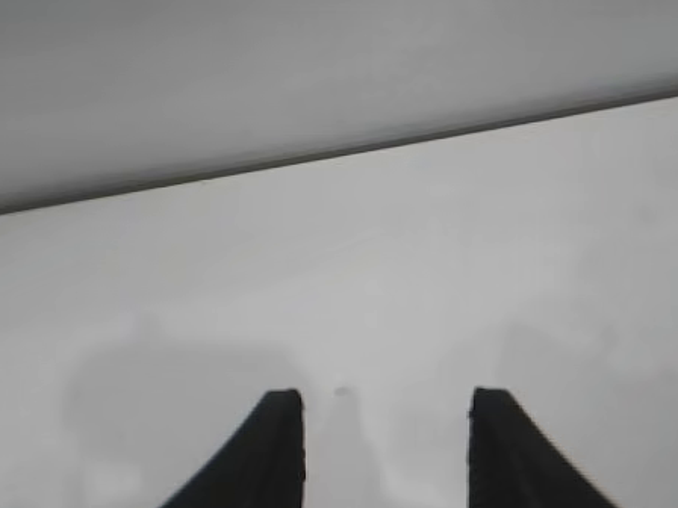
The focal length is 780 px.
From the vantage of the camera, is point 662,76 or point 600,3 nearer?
point 600,3

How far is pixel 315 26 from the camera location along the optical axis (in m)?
0.251

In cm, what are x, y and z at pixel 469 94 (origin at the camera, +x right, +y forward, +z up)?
(5.3, 31.3, 6.4)

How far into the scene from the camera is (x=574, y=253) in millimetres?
302

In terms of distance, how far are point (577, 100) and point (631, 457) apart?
0.489 feet

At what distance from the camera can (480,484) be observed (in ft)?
0.366

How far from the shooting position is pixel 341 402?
0.928ft

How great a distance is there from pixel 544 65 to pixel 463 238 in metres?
0.074

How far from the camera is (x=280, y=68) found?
27.0 centimetres

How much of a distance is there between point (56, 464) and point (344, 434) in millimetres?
98

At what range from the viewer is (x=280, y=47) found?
25.8cm

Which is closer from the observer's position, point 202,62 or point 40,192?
point 202,62

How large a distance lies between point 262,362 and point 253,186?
0.069m

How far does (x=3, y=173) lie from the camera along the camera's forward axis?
11.72 inches

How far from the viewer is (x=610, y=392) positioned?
287 millimetres

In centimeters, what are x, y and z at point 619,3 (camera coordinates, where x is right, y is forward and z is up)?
(9.9, 27.3, 8.8)

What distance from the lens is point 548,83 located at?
317 millimetres

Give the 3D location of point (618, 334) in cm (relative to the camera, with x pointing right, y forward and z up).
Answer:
(10.7, 29.3, -3.1)

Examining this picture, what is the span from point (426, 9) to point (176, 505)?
0.203m

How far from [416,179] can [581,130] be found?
7.3 cm
